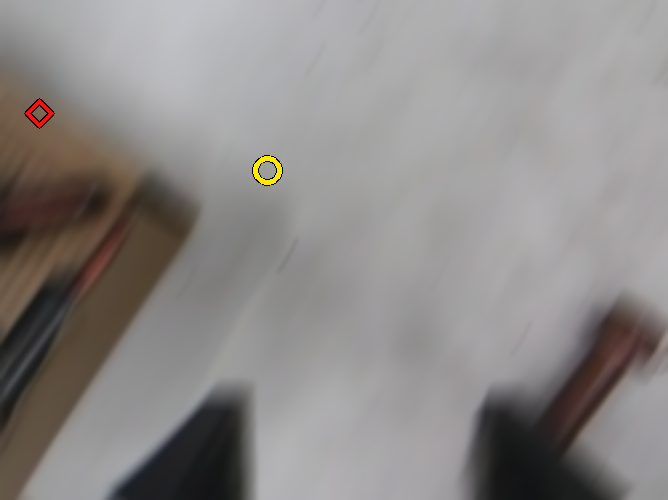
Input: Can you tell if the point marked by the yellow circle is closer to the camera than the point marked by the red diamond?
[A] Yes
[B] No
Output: B
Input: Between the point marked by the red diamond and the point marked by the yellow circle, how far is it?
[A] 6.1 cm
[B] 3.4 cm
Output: A
